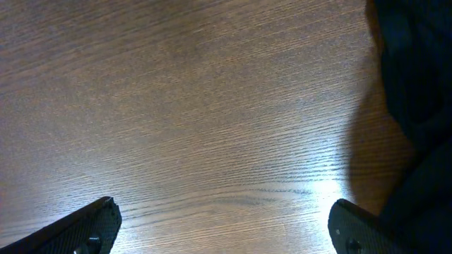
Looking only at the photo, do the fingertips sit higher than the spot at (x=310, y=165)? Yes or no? No.
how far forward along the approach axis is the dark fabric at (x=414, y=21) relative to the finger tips 10.2 centimeters.
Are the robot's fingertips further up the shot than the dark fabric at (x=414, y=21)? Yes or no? No.
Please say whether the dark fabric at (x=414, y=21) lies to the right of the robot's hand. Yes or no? Yes.
